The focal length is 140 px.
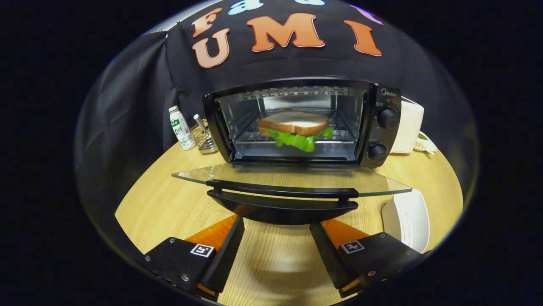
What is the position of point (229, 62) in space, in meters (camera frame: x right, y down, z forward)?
(-0.236, -0.560, 0.509)

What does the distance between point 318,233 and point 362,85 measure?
20.6 centimetres

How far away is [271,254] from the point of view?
0.143 m

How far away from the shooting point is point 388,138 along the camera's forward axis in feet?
0.561

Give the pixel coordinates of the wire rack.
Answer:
[340, 135]

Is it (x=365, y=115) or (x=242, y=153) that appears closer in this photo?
(x=365, y=115)

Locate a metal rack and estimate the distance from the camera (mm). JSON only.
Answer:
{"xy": [204, 139], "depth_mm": 419}

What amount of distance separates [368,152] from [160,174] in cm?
56.9

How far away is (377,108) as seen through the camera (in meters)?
0.144

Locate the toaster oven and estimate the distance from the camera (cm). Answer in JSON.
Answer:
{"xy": [302, 122], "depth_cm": 21.8}

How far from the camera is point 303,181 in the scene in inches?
9.86

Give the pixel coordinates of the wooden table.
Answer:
[160,204]

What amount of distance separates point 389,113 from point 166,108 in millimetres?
1058

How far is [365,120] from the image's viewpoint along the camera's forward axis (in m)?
0.171

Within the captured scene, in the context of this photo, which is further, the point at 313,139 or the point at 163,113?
the point at 163,113

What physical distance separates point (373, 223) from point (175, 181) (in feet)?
1.486

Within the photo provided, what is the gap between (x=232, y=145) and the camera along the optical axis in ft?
0.843

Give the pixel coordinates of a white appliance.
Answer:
(408, 127)

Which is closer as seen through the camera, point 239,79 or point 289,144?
point 289,144

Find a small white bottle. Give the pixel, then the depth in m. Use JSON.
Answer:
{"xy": [180, 127], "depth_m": 0.368}

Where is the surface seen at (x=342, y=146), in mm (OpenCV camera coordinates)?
(125, -25, 237)

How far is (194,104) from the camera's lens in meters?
0.719

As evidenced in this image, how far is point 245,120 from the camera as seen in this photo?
30.0cm
